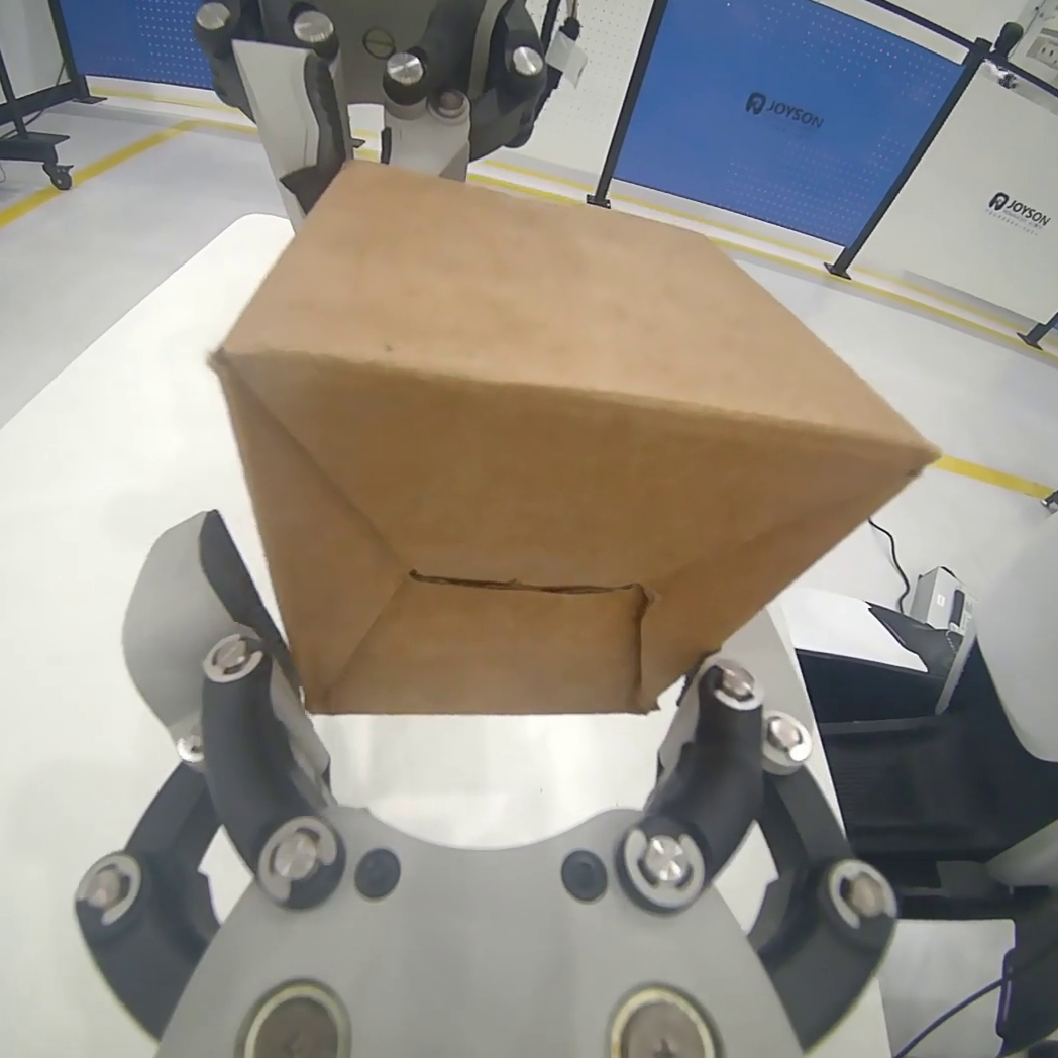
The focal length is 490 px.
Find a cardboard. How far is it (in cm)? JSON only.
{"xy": [539, 448], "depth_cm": 5.6}
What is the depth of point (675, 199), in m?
2.65
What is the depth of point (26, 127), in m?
2.12
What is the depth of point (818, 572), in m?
1.28
